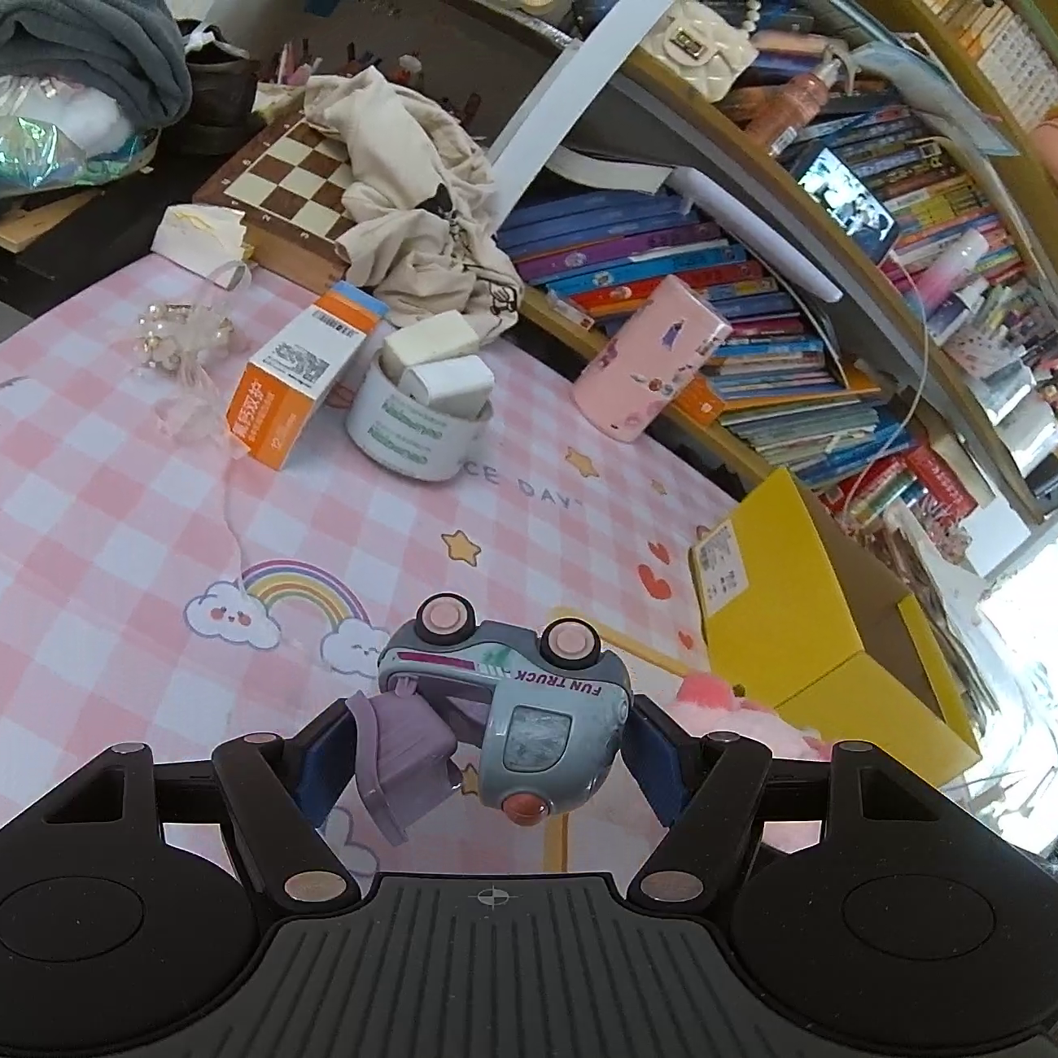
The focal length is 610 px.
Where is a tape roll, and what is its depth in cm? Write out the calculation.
Pixel: (419, 442)
Endpoints: (355, 399), (470, 449)
Apparent span = √((470 - 355)² + (449 - 399)²) = 125 px
True span ≈ 7.5 cm
Depth = focal length · true span / apparent span = 610 · 7.5 / 125 = 36.6 cm
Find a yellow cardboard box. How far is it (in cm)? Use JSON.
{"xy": [808, 622], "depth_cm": 36.7}
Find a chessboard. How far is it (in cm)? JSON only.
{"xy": [288, 177], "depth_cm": 41.2}
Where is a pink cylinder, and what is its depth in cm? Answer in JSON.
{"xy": [667, 339], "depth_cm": 52.6}
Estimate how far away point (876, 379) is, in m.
0.727
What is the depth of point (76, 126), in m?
0.248
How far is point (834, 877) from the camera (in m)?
0.056
